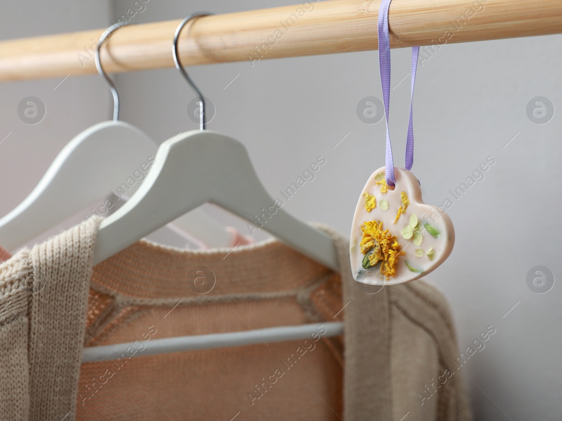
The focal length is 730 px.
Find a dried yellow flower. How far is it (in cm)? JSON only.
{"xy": [380, 247], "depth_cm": 45.6}
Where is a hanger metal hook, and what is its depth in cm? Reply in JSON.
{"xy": [184, 70], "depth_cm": 55.8}
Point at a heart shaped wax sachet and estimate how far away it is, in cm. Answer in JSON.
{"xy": [397, 232], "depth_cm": 45.2}
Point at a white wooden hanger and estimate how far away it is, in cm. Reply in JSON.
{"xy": [194, 187], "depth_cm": 51.8}
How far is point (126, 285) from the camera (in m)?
0.530
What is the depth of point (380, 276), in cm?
45.9
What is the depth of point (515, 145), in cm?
72.0
